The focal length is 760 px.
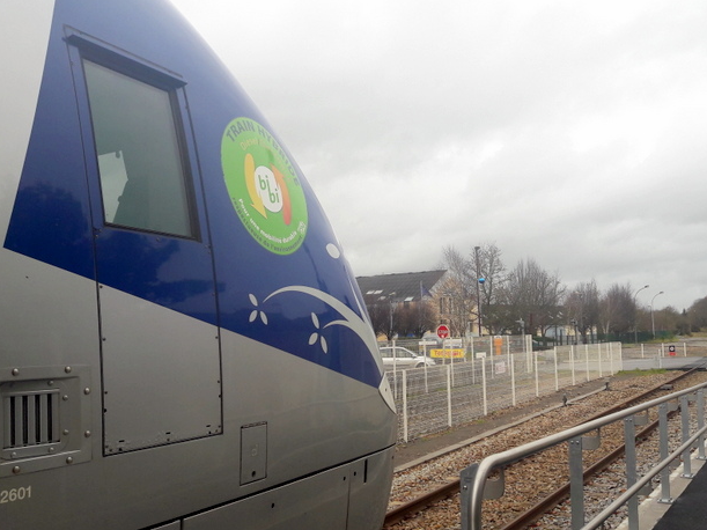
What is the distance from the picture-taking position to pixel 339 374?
369cm

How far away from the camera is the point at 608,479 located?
380 inches

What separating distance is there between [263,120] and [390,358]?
29.6 metres

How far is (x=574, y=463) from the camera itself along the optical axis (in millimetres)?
4859

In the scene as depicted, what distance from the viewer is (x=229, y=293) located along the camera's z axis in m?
3.08

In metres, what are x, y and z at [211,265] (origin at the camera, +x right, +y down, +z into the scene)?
(-0.56, 0.00, 3.04)

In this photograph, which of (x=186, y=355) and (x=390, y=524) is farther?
(x=390, y=524)

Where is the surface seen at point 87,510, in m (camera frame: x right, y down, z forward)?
(-0.84, 0.77, 2.43)

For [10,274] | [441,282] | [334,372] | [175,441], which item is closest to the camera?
[10,274]

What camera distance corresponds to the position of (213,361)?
2911 millimetres

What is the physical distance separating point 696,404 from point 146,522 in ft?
29.8

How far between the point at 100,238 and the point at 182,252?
390mm

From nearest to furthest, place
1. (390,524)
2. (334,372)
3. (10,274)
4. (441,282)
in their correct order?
(10,274)
(334,372)
(390,524)
(441,282)

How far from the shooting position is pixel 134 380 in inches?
102

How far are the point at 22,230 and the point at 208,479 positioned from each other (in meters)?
1.13

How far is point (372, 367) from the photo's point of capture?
4064 millimetres

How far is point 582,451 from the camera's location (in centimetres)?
497

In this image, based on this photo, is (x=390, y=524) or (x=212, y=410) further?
(x=390, y=524)

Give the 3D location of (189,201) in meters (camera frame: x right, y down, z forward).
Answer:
(-0.66, -0.25, 3.12)

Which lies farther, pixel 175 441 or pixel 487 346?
pixel 487 346

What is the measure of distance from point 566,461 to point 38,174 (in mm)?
10525

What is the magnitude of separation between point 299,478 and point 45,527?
1281 millimetres

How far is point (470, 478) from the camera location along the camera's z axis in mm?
3465
